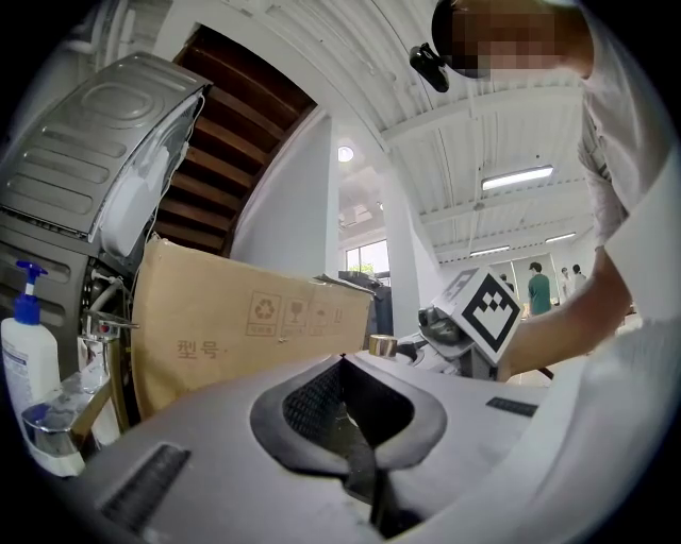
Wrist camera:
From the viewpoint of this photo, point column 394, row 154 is 6 feet away.
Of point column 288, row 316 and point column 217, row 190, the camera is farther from point column 217, row 190.
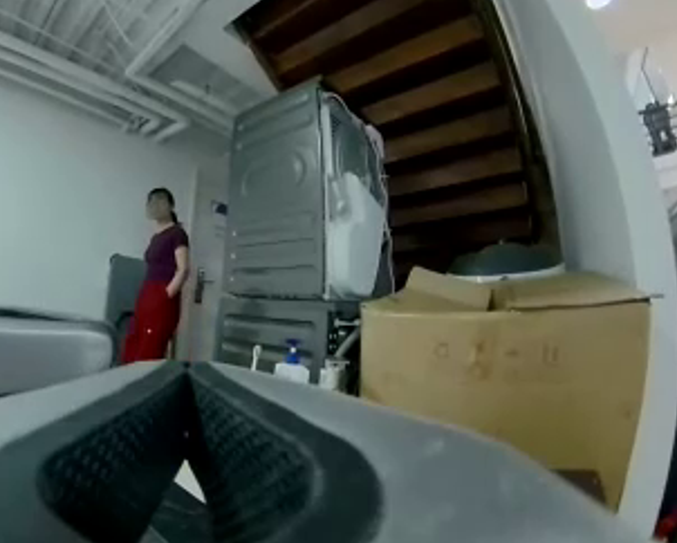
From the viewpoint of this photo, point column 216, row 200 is 10 feet away.
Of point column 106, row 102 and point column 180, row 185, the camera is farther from point column 180, row 185.
